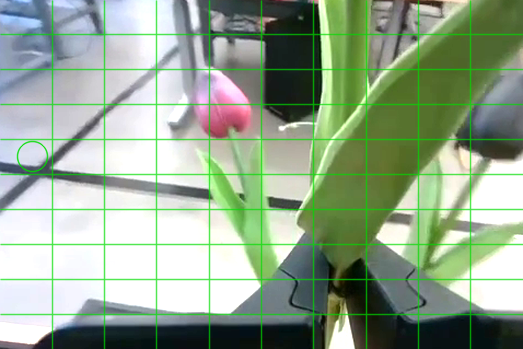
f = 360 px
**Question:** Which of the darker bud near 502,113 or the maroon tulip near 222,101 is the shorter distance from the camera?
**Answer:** the darker bud

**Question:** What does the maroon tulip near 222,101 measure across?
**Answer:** 3.2 centimeters

